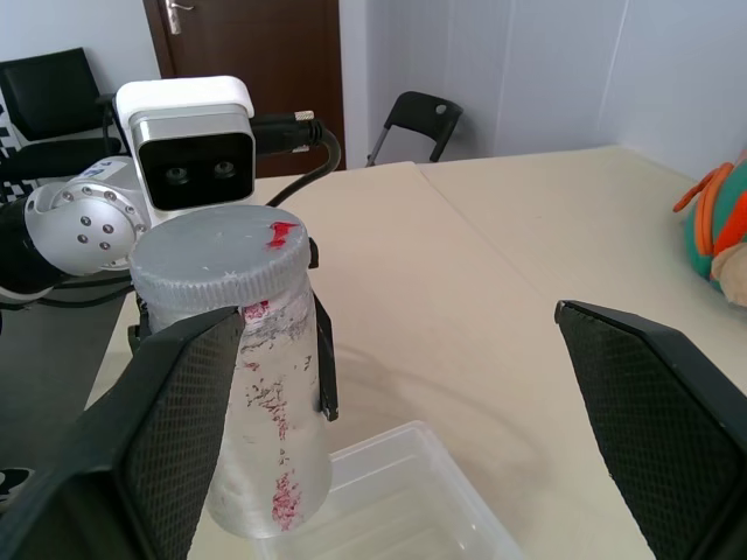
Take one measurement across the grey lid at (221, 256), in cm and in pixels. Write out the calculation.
Actual span ~ 5.2 cm
Edge pixels: (131, 271), (308, 243)
Span in the image = sqrt((308 - 131)**2 + (271 - 243)**2) = 179 px
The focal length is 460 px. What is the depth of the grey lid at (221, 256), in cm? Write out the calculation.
Distance = focal length * actual span / span in the image = 460 * 5.2 / 179 = 13.4 cm
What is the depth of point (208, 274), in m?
0.126
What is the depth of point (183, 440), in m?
0.070
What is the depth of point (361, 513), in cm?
26.6
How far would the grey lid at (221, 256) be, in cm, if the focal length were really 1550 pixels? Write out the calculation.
Distance = focal length * actual span / span in the image = 1550 * 5.2 / 179 = 45.0 cm
